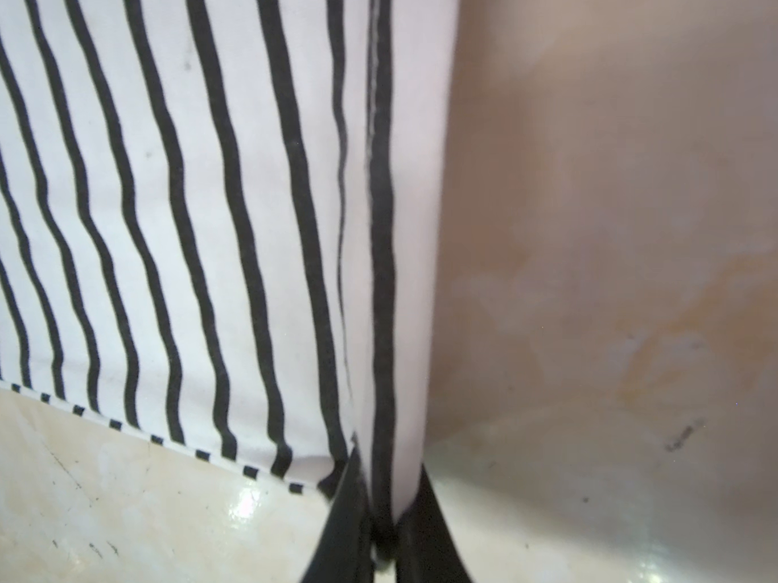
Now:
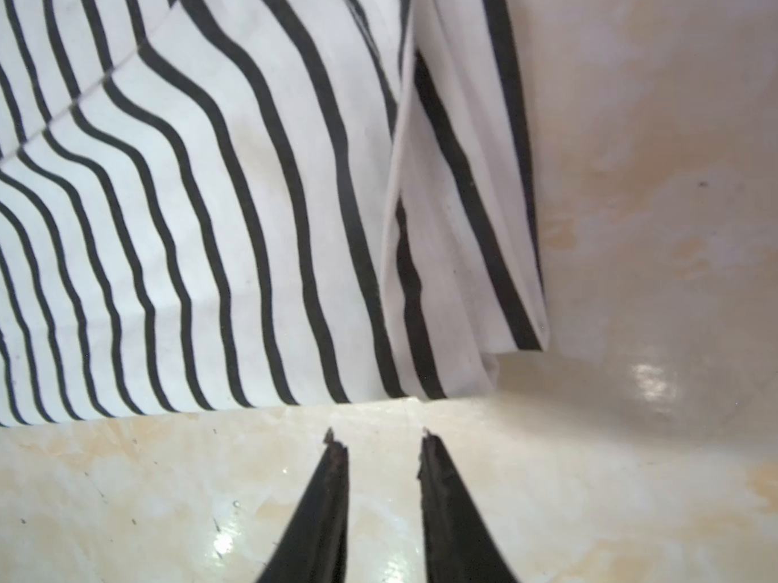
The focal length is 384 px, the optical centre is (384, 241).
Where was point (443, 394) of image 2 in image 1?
moved
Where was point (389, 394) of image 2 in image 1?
moved
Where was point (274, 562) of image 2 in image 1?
on the gripper
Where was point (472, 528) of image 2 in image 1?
on the gripper
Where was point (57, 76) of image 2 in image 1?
out of view
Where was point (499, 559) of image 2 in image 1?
on the gripper
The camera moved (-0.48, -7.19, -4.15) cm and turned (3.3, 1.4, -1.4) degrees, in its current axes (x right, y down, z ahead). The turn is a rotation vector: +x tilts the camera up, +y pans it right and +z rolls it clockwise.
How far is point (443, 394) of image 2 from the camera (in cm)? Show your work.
In image 1: it moved, so can't triangulate
Depth by eye ~ 11.4 cm
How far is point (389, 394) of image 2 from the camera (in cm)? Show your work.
In image 1: it moved, so can't triangulate
Depth by eye ~ 12.2 cm
